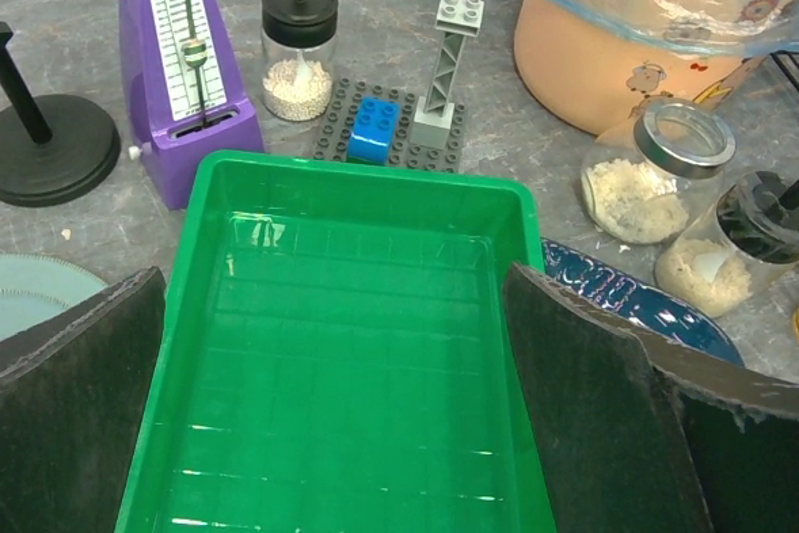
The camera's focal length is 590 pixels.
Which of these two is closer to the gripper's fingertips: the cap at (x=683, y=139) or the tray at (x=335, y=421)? The tray.
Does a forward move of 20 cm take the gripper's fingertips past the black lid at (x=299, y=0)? No.
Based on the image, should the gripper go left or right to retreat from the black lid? Right.
